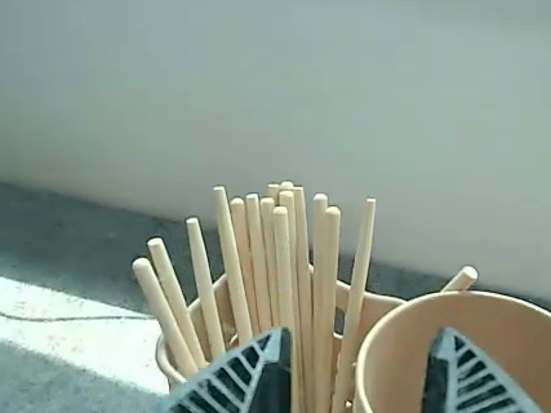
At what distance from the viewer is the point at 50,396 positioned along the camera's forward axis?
0.372 m

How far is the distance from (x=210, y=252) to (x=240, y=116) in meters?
0.117

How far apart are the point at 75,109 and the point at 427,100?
0.282 meters

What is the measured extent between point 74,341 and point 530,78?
0.346 m

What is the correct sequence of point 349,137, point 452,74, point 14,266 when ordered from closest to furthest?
point 452,74 → point 349,137 → point 14,266

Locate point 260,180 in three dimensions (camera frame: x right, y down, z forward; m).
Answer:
(-0.012, -0.021, 0.472)

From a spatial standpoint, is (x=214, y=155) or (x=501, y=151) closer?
(x=501, y=151)

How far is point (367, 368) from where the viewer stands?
0.568 ft

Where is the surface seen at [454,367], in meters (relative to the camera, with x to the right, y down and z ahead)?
(0.034, 0.030, 0.106)

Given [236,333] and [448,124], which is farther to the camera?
[448,124]

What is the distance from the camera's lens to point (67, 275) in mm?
461

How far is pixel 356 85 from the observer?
39.7cm

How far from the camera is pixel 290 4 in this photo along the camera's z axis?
1.242 ft

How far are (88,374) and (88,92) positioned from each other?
21.9 cm

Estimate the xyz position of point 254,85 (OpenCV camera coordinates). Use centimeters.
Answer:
(-1.4, -8.6, 42.3)

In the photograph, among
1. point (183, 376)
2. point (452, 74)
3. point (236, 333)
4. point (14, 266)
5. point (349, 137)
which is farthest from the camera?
point (14, 266)

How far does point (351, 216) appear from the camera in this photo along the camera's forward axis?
46.3 cm

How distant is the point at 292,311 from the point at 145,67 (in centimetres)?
28.0

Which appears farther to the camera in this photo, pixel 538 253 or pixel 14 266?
pixel 14 266

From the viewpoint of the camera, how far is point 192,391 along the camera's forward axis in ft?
0.343

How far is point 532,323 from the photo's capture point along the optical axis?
0.184m

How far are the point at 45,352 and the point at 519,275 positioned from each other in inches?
13.79

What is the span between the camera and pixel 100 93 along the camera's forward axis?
47.3cm
